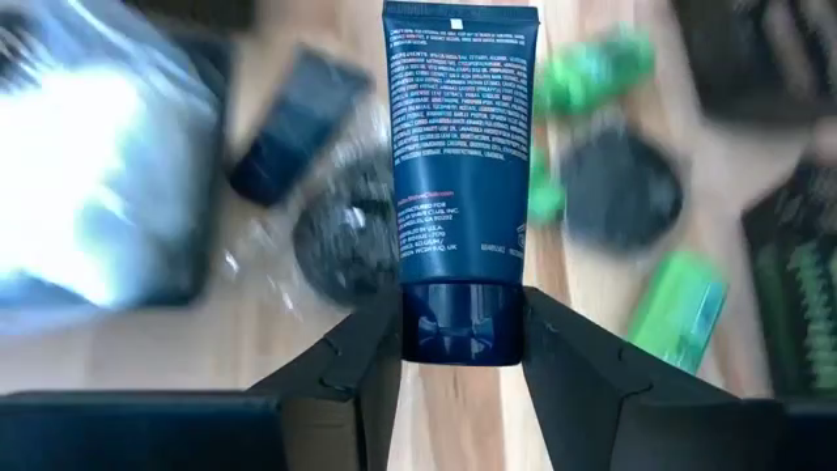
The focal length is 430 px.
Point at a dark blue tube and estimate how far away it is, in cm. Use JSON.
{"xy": [461, 46], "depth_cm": 9.9}
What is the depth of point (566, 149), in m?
0.261
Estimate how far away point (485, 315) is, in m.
0.092
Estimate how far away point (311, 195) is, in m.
0.206
